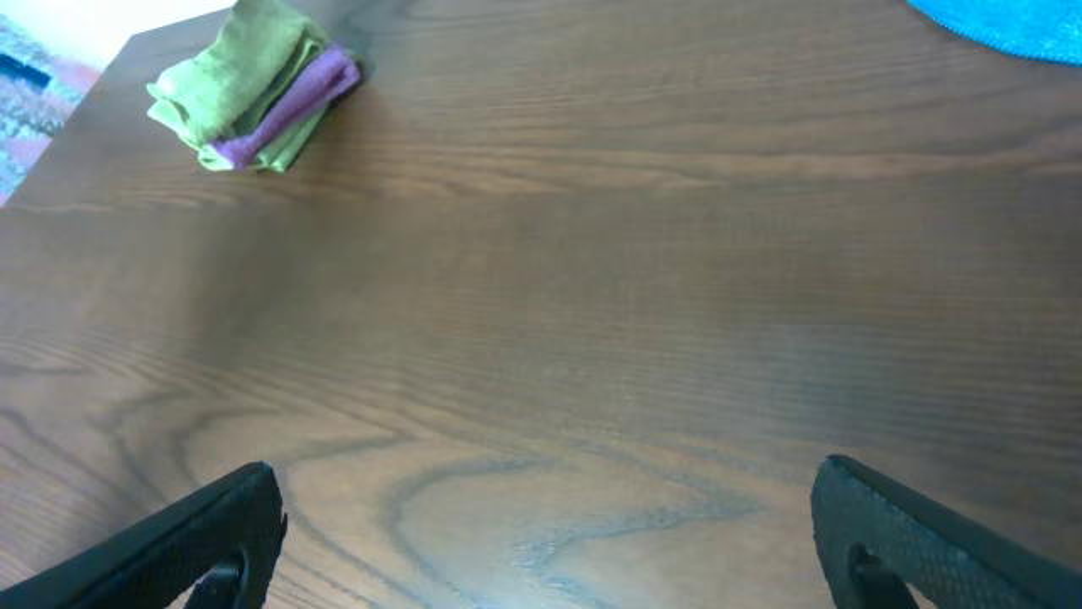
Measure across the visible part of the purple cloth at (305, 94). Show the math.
Physical size ~ 14.7 cm
Edge pixels: (226, 158), (352, 57)
Apparent size = sqrt((352 - 226)**2 + (158 - 57)**2) = 161 px
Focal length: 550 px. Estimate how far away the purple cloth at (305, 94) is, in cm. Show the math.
Distance from the camera = focal length * physical size / apparent size = 550 * 14.7 / 161 = 50.2 cm
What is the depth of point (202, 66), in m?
0.52
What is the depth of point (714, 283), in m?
0.30
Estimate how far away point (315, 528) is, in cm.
32.9
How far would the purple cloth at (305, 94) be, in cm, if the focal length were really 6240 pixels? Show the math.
Distance from the camera = focal length * physical size / apparent size = 6240 * 14.7 / 161 = 569.7 cm
